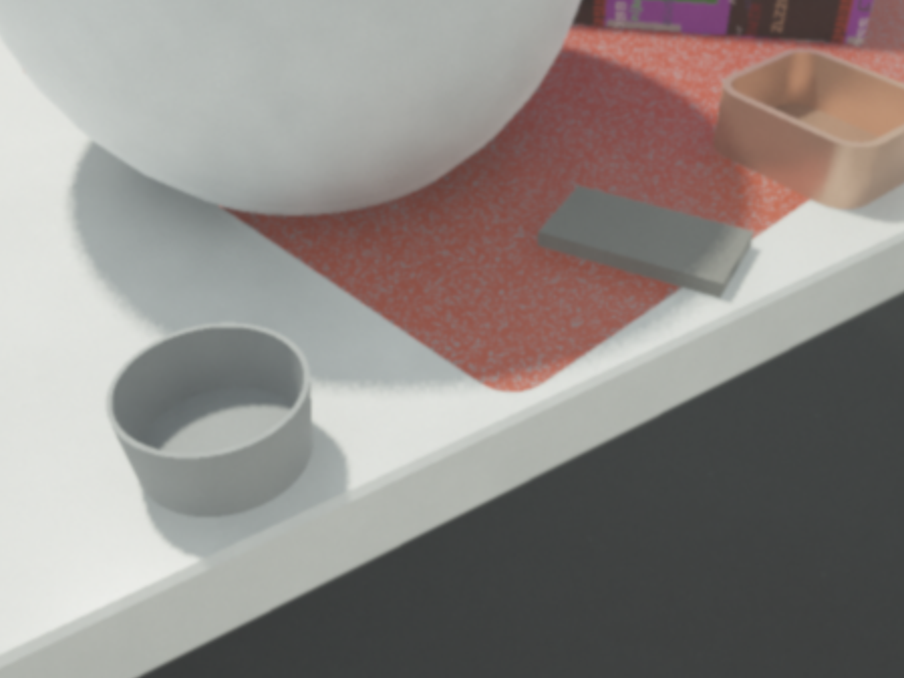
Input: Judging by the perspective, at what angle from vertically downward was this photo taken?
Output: 51°.
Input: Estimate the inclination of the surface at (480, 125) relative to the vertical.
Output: 30°.
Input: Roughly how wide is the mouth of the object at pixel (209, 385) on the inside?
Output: 1.9 in.
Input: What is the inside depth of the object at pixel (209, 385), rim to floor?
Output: 0.8 in.
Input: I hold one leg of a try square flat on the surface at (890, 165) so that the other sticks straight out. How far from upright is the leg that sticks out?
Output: 90°.
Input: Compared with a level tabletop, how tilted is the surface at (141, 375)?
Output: 86°.
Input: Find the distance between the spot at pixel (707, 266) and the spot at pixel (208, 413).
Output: 6.3 in.
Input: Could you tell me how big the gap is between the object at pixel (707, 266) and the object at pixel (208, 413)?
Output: 4.1 in.
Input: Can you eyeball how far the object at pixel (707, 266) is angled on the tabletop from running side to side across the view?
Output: 29°.
